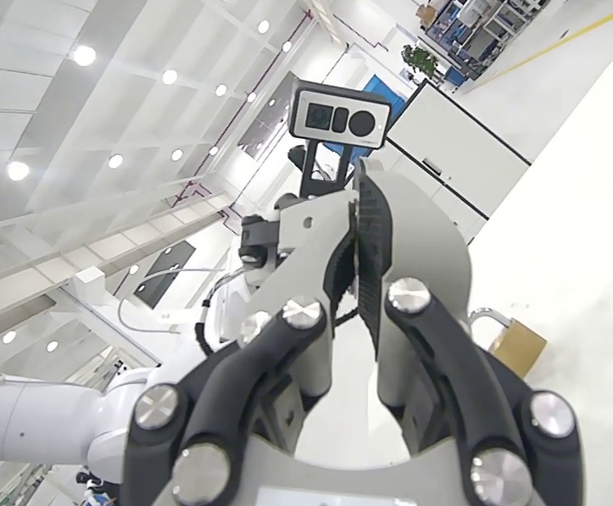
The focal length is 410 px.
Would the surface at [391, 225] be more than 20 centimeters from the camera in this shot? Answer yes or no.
No.
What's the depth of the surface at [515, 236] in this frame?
About 46.5 centimeters.
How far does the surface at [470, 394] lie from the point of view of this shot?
About 7.0 centimeters.
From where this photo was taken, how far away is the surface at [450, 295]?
About 9.5 centimeters.
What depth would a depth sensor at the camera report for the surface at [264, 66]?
About 592.5 centimeters.
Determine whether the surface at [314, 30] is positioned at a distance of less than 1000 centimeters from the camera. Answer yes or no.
Yes.
